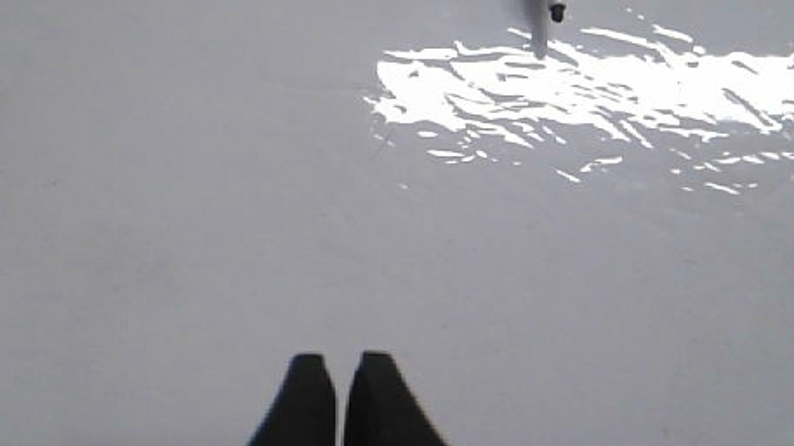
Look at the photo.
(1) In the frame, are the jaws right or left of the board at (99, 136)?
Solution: Right
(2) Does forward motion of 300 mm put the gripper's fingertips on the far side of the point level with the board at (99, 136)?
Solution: Yep
